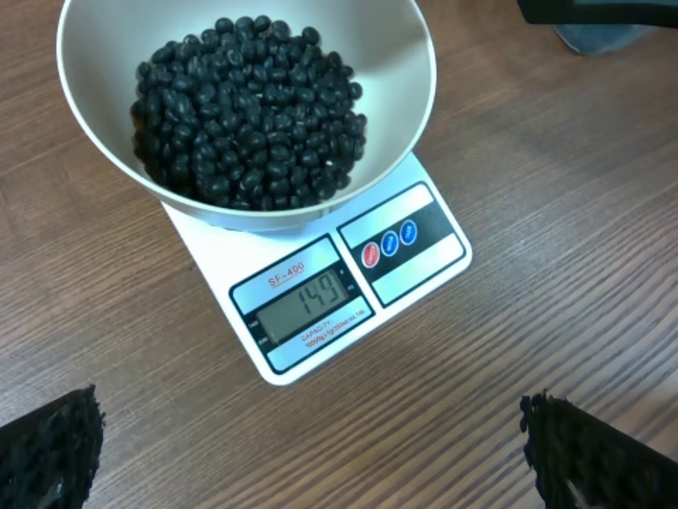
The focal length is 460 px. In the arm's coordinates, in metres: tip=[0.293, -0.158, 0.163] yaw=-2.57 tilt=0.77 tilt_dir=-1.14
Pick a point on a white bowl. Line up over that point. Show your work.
White bowl: at (115, 30)
Where the gripper would land: (281, 405)
Error right in the image ~ -0.094 m
Error up in the image ~ 0.178 m
Image right, in the arm's axes = (cos(yaw), sin(yaw)) = (cos(-2.57), sin(-2.57)) = (-0.841, -0.541)
Image up, in the arm's axes = (-sin(yaw), cos(yaw)) = (0.541, -0.841)
Move = error right * image right + error up * image up = -0.094 * (-0.841, -0.541) + 0.178 * (0.541, -0.841) = (0.175, -0.099) m
Target = tip + move = (0.293, -0.158) + (0.175, -0.099) = (0.468, -0.257) m
Length of the move = sqrt(0.175**2 + (-0.099)**2) = 0.201 m
Lined up to begin with (within 0.02 m)? 0.201 >= 0.02, so no
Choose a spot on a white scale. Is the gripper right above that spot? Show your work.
White scale: at (312, 282)
Where the gripper would land: (281, 405)
Error right in the image ~ 0.015 m
Error up in the image ~ 0.068 m
Image right, in the arm's axes = (cos(yaw), sin(yaw)) = (cos(-2.57), sin(-2.57)) = (-0.841, -0.541)
Image up, in the arm's axes = (-sin(yaw), cos(yaw)) = (0.541, -0.841)
Move = error right * image right + error up * image up = 0.015 * (-0.841, -0.541) + 0.068 * (0.541, -0.841) = (0.024, -0.065) m
Target = tip + move = (0.293, -0.158) + (0.024, -0.065) = (0.317, -0.223) m
Length of the move = sqrt(0.024**2 + (-0.065)**2) = 0.069 m
Lined up (within 0.02 m)? 0.069 >= 0.02, so no
